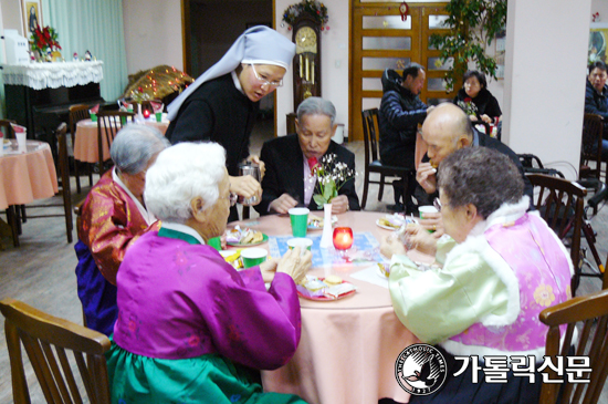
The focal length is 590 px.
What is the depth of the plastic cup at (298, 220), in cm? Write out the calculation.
Opposite edges: (298, 207), (298, 237)
Physical size ≈ 11.6 cm
Size in pixels = 237 - 207 = 30 px
Distance = focal length · physical size / size in pixels = 590 · 11.6 / 30 = 228.1 cm
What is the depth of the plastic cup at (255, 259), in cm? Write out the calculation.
Opposite edges: (240, 255), (267, 255)
Physical size ≈ 8.4 cm
Size in pixels = 267 - 240 = 27 px
Distance = focal length · physical size / size in pixels = 590 · 8.4 / 27 = 183.6 cm
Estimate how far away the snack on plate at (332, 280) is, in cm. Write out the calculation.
Opposite edges: (324, 280), (342, 280)
Physical size ≈ 5.4 cm
Size in pixels = 342 - 324 = 18 px
Distance = focal length · physical size / size in pixels = 590 · 5.4 / 18 = 177.0 cm
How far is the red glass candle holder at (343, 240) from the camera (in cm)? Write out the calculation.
Opposite edges: (343, 226), (343, 251)
Physical size ≈ 8.3 cm
Size in pixels = 251 - 226 = 25 px
Distance = focal length · physical size / size in pixels = 590 · 8.3 / 25 = 195.9 cm
